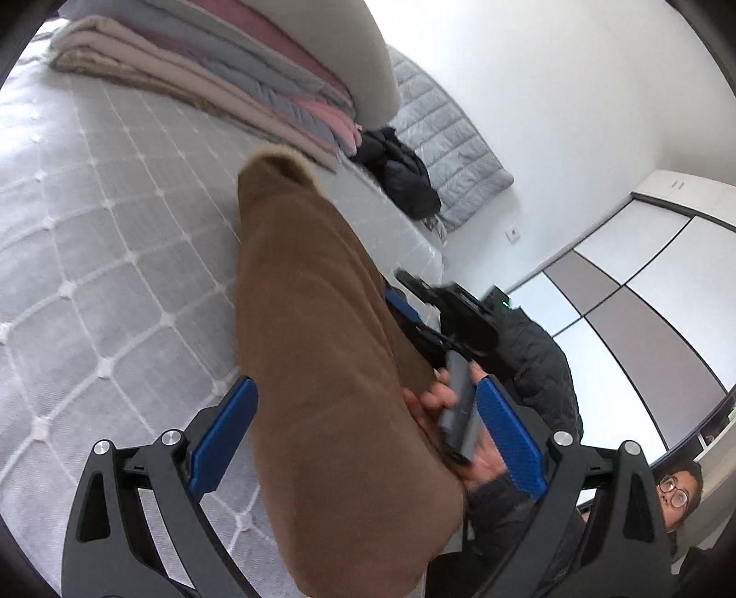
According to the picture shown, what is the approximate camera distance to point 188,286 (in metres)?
0.21

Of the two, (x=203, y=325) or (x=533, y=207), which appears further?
(x=533, y=207)

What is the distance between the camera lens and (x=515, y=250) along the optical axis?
73.82 inches

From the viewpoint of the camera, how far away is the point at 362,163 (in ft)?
3.88

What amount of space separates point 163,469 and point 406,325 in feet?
0.97

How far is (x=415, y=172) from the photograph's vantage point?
1349 millimetres

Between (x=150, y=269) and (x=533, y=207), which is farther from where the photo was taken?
(x=533, y=207)

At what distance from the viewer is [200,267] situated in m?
0.23

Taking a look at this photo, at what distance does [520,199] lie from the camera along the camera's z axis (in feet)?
5.57

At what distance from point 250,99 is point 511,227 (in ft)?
6.14

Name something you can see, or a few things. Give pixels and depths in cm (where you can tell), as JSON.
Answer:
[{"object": "large pale pillow", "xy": [322, 37]}, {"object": "large brown garment", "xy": [322, 350]}, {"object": "wardrobe", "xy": [644, 284]}, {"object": "grey quilted bed", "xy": [91, 240]}, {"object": "grey quilt", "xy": [451, 157], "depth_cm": 166.6}, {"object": "black jacket", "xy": [399, 174], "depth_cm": 120.1}]

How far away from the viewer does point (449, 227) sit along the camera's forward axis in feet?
6.17

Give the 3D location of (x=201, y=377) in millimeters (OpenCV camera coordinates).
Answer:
(-120, 55, 173)

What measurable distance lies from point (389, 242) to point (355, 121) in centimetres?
39.4

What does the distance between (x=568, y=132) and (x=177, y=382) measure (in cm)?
231.4

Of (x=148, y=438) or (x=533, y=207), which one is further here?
(x=533, y=207)

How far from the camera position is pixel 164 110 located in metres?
0.30

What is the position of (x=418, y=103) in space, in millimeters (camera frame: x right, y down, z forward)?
(346, -1349, 1562)
